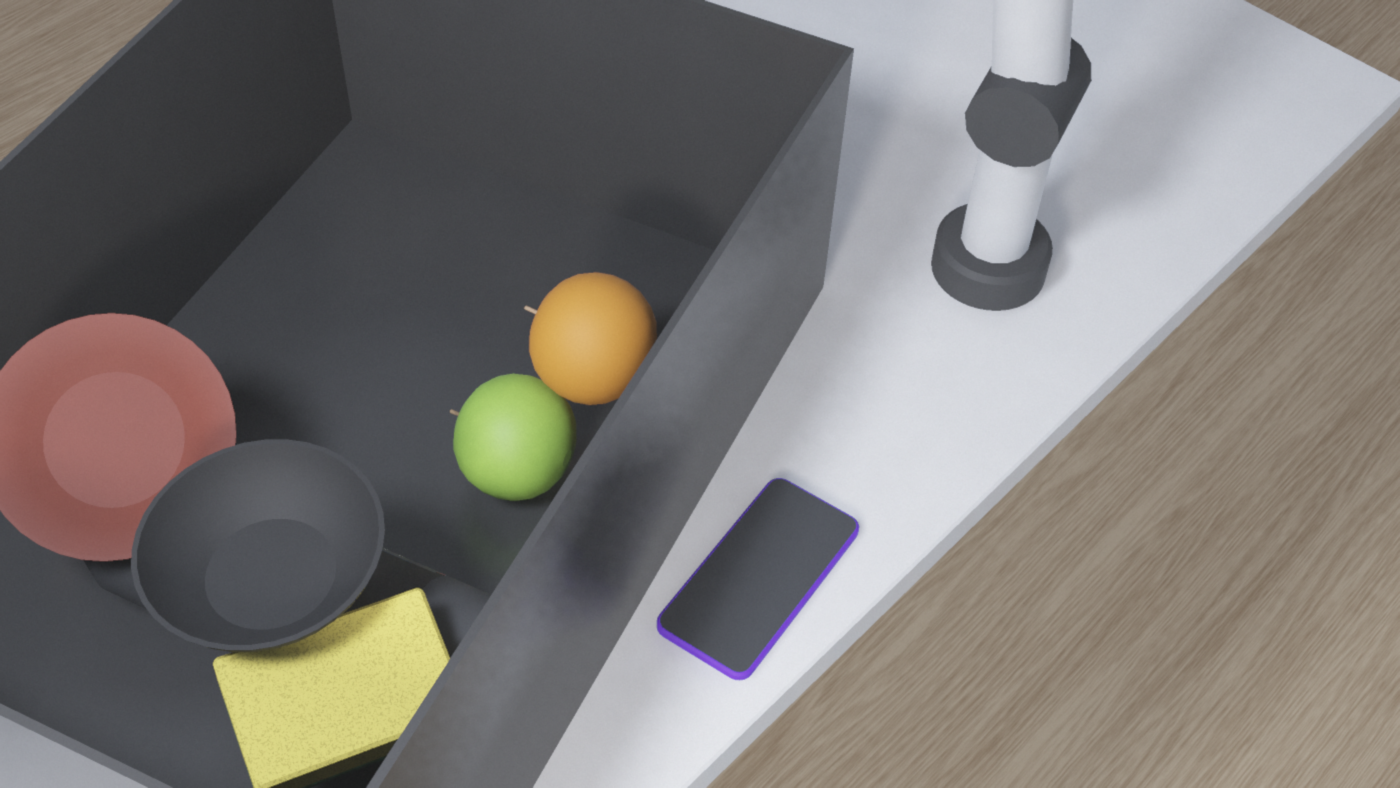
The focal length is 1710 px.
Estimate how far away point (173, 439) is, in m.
0.994
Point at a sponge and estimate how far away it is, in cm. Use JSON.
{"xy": [333, 693], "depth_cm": 88.7}
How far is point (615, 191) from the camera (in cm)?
125.5
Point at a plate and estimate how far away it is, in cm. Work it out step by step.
Location: (103, 429)
Opposite edges: (11, 521), (183, 336)
Size in the image = √((183 - 11)² + (521 - 336)²) = 253 px
Real size ≈ 14.0 cm
Depth = focal length · real size / size in the image = 1710 · 14.0 / 253 = 94.6 cm
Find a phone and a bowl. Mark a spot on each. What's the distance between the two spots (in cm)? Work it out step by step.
Phone: pixel (757, 578), depth ≈ 106.9 cm
Bowl: pixel (258, 545), depth ≈ 93.8 cm
Difference across the image ≈ 28.0 cm
Depth difference = 106.9 - 93.8 = 13.1 cm
Straight-line distance = √(difference across the image² + depth difference²) = √(28.0² + 13.1²) = 30.9 cm
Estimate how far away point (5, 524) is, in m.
1.083
